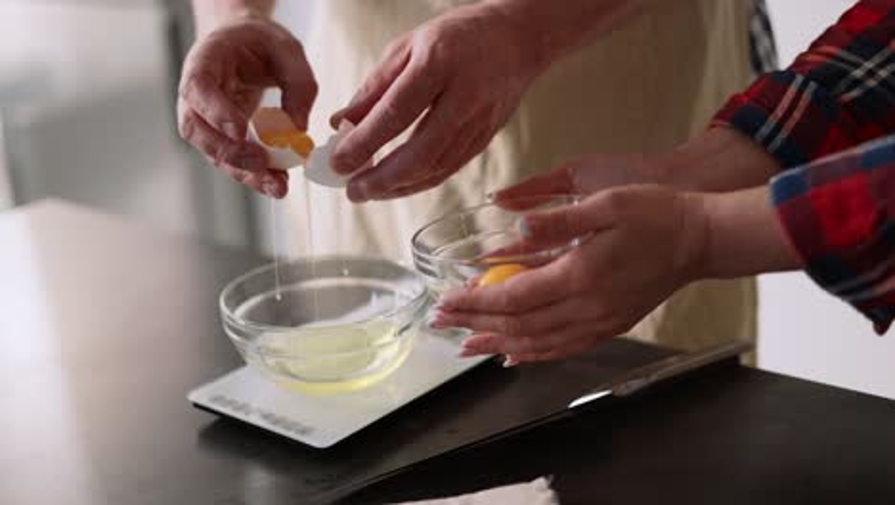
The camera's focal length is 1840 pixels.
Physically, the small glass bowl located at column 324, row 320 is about 0.14m in length.
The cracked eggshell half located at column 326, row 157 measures 0.05m across.
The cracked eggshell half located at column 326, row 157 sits 1.23m from the camera.
